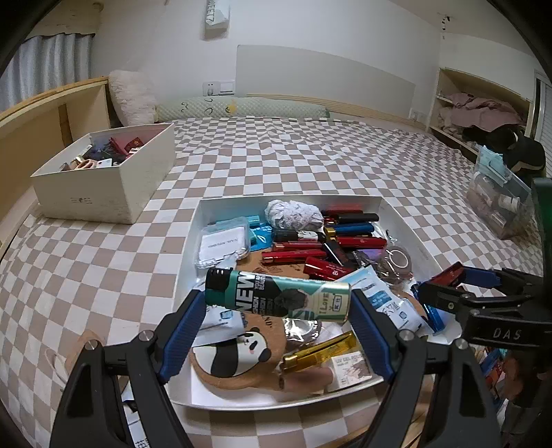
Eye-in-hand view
Question: Where in the image can you see a shallow white tray?
Answer: (193, 241)

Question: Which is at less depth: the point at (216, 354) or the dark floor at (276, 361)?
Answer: I can't find the dark floor in this picture.

